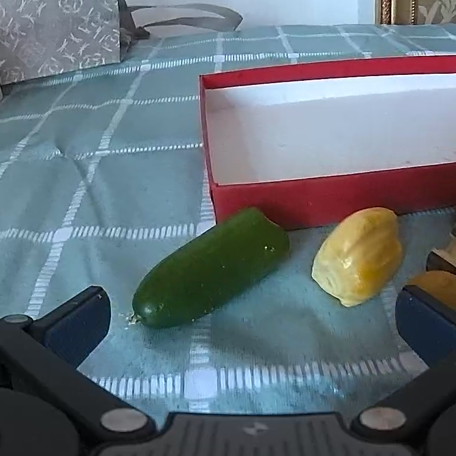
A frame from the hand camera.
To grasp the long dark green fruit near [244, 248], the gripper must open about 3 cm.
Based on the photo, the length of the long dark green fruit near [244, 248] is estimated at 8 cm.
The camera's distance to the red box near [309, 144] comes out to 33 cm.
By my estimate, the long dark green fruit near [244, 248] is 20 cm from the camera.
